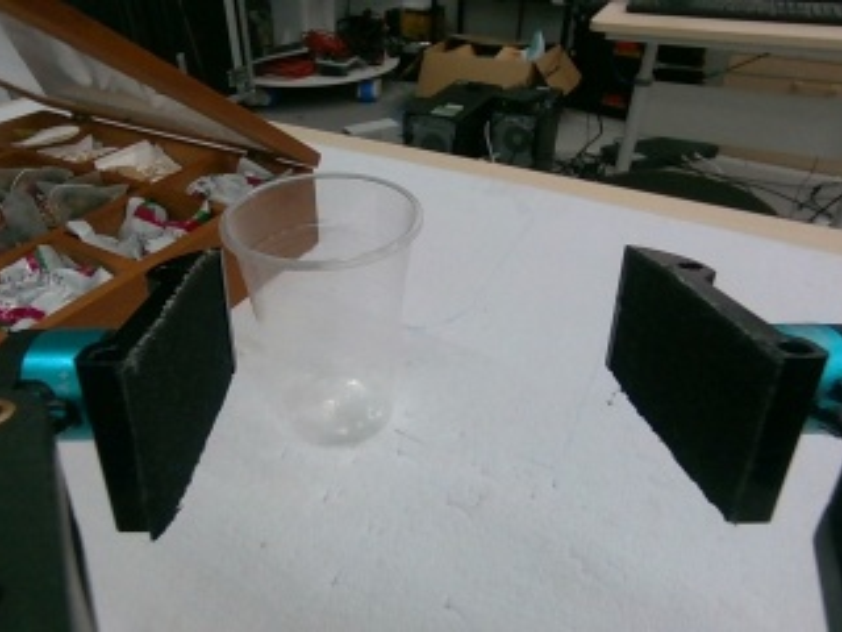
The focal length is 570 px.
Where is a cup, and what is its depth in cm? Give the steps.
Location: (319, 230)
Edges: (321, 175), (321, 443)
Apparent size = 443 - 175 = 268 px
True size ≈ 10.8 cm
Distance from the camera = focal length · true size / apparent size = 570 · 10.8 / 268 = 23.0 cm
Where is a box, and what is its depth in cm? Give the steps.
Location: (467, 59)
Edges: (421, 66), (571, 63)
Apparent size = √((571 - 421)² + (66 - 63)²) = 150 px
True size ≈ 66.6 cm
Distance from the camera = focal length · true size / apparent size = 570 · 66.6 / 150 = 253.1 cm
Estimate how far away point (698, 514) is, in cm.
20.6
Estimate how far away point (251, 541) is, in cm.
20.0
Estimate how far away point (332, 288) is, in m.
0.18
